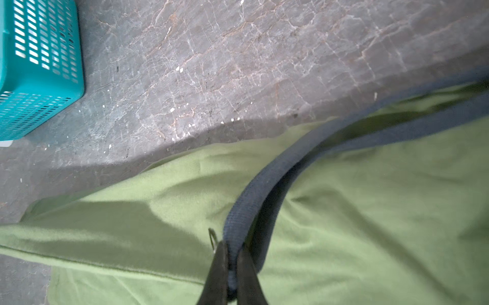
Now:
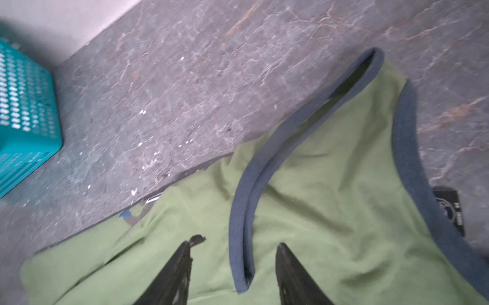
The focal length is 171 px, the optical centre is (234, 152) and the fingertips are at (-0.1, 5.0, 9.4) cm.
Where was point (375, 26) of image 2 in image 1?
out of view
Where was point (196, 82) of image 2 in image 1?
[257, 40]
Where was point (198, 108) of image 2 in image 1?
[255, 77]
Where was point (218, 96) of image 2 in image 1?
[287, 66]
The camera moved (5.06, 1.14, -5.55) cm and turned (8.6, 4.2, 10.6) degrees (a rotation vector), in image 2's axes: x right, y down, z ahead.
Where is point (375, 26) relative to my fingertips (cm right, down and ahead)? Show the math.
Match in image 1: out of view, so can't triangulate
Estimated depth ~ 19.4 cm
Right of the camera ~ 16.0 cm
Down from the camera ~ -13.4 cm
From the fingertips = (right, down, depth) - fingertips = (16.0, -13.4, 19.4) - (-0.1, 5.0, 9.4) = (16.1, -18.4, 10.0) cm
Is that point where the fingertips would close? no
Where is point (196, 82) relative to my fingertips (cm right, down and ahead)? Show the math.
Match in image 1: (257, 40)
Lens distortion: small
Without the rotation = (257, 40) rotated by (-8.6, -4.2, -10.6) degrees = (226, 73)
Shift in x = 226 - 196 = 30 px
Pixels from centre = 226 - 234 = -8 px
Depth = (focal length * move right - pixels from centre * move ahead) / shift = (171 * 5.06 - (-8) * (-5.55)) / 30 = (865.26 - 44.4) / 30 = 820.86 / 30 = 27.4 cm
Right of the camera ~ -6.1 cm
Down from the camera ~ -10.4 cm
From the fingertips = (right, down, depth) - fingertips = (-6.1, -10.4, 27.4) - (-0.1, 5.0, 9.4) = (-6.0, -15.4, 18.0) cm
Is that point where the fingertips would close? no
